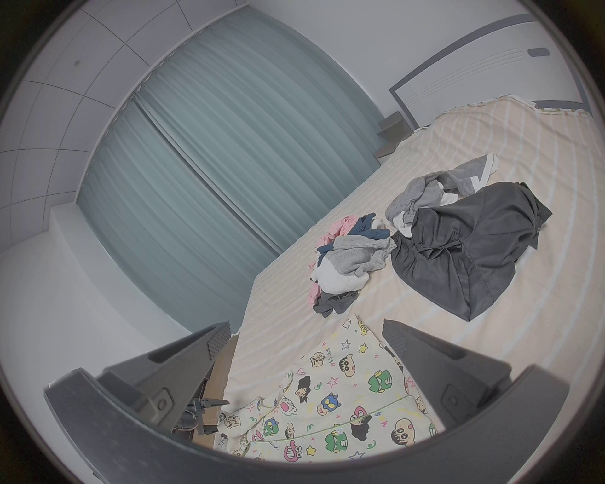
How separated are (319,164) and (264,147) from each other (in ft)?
1.68

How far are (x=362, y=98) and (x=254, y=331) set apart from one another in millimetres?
2110

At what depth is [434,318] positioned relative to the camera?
24.5cm

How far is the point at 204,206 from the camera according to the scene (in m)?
1.35

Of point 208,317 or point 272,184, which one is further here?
point 208,317

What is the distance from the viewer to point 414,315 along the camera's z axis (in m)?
0.28

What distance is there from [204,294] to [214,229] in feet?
2.55

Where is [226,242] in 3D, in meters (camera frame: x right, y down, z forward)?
(-0.726, 0.001, 1.483)

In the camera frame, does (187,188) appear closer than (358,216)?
No

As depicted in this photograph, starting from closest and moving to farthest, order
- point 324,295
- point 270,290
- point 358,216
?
point 324,295 → point 358,216 → point 270,290

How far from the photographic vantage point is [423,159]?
2.237 ft

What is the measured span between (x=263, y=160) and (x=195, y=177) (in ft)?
2.15

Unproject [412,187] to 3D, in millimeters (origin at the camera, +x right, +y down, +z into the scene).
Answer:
(365, -182, 462)

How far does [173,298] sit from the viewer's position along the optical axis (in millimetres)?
1530

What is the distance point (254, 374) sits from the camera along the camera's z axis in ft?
1.55

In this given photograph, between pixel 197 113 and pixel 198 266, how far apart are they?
148.9 cm

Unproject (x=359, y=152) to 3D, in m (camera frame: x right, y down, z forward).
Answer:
(0.559, -0.876, 1.423)

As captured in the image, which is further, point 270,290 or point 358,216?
point 270,290

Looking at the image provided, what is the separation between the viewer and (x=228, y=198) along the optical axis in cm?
135.7

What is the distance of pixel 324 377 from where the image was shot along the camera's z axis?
12.01 inches

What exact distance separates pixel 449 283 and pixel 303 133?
149.5 cm

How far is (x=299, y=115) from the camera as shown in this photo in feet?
4.03

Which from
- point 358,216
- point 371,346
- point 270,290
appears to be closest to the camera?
point 371,346
